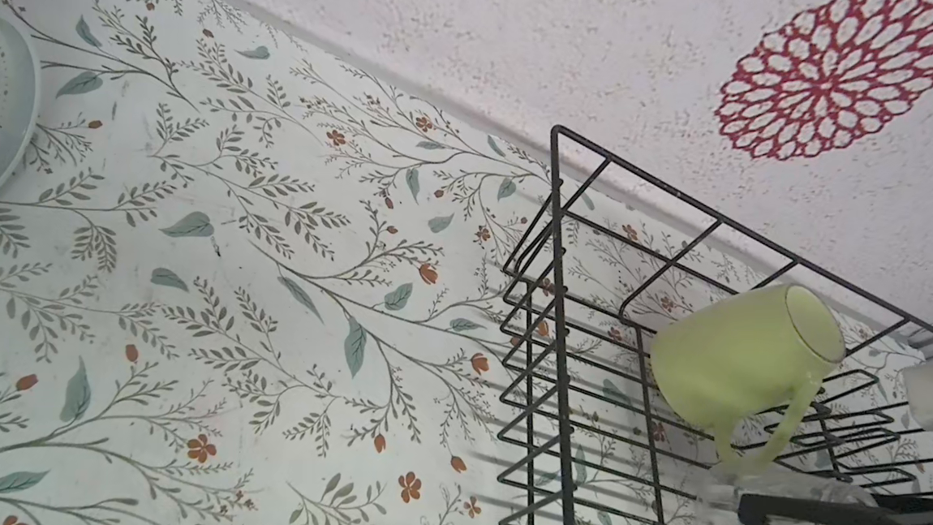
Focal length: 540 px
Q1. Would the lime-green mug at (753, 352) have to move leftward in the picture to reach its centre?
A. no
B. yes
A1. B

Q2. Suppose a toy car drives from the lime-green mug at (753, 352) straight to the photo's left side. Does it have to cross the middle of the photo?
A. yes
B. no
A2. A

